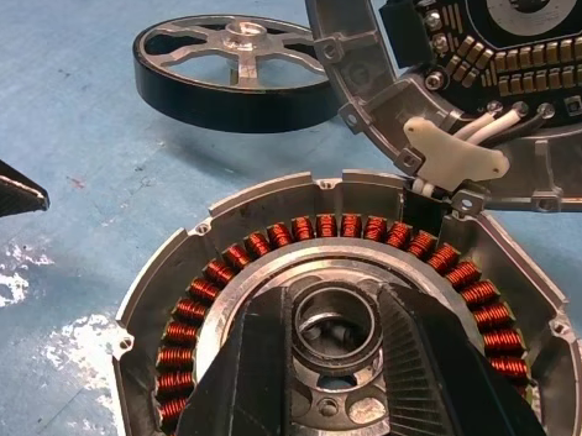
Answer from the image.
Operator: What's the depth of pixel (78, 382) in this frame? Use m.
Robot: Depth: 0.140 meters.
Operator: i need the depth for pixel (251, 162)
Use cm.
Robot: The depth is 19.3 centimeters.
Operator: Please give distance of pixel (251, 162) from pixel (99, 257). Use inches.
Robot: About 2.7 inches apart.
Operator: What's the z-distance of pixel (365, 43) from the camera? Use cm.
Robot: Looks like 11.3 centimeters.
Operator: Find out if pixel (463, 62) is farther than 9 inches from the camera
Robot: no
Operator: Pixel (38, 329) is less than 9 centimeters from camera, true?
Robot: no
